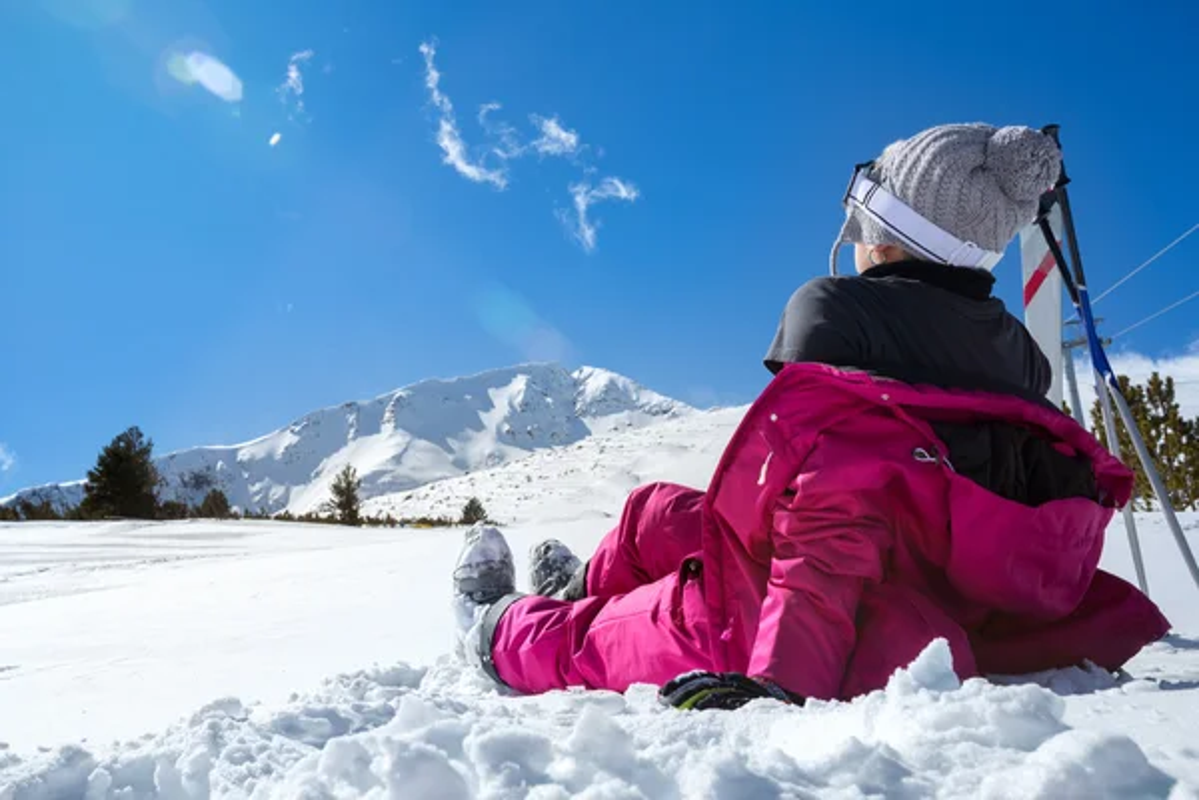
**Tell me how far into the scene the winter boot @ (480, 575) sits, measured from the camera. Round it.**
Somewhere near 64 in.

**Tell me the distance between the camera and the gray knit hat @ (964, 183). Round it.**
Looks like 49 in.

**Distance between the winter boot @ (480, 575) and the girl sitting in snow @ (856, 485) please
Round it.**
Around 31 in.

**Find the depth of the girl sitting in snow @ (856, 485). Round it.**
Approximately 41 in.

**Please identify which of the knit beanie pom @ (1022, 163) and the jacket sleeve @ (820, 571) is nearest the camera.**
It looks like the jacket sleeve is nearer.

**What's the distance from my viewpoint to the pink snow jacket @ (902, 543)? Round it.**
Somewhere near 44 in.

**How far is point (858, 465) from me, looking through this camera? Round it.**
Depth: 42 in.

